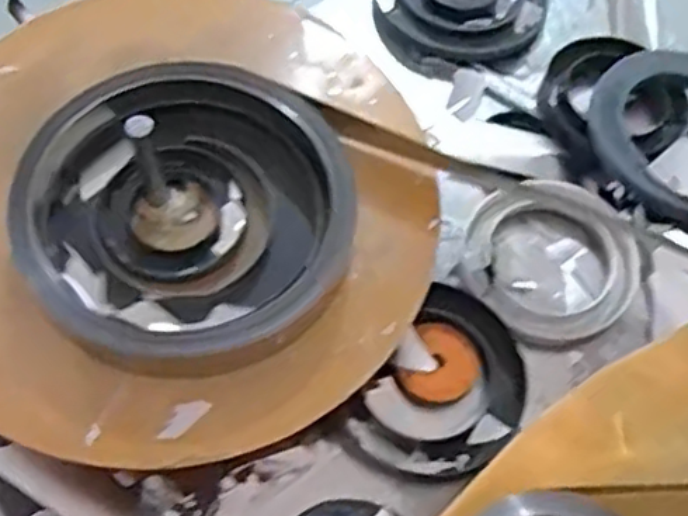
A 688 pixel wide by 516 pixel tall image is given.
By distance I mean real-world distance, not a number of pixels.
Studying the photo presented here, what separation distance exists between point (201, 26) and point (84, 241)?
0.210 meters

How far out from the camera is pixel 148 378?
54.5 centimetres

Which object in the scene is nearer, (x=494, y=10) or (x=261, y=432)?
(x=261, y=432)

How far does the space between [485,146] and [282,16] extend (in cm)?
19.8

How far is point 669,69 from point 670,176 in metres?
0.095

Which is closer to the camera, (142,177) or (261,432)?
(261,432)

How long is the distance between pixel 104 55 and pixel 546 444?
1.460ft

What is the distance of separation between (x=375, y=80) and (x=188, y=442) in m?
0.321

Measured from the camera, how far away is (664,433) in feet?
1.788

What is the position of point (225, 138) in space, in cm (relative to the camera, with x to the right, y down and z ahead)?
(-8.6, -8.7, 60.9)

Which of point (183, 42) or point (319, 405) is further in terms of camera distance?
point (183, 42)

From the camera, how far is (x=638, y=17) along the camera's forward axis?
2.598ft

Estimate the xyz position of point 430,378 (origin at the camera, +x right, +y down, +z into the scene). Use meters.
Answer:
(0.062, 0.087, 0.610)

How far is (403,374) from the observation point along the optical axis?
61.2 centimetres

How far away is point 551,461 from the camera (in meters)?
0.526

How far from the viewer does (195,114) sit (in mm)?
610

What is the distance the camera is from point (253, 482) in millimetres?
578

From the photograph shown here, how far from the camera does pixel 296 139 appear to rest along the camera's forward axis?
1.971 feet

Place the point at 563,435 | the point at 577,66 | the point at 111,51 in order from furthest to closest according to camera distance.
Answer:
the point at 577,66 → the point at 111,51 → the point at 563,435

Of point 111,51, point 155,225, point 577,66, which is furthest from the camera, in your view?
point 577,66

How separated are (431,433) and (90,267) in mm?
268

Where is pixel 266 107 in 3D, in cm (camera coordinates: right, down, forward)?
(-5.7, -10.9, 60.7)

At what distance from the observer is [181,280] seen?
573 millimetres
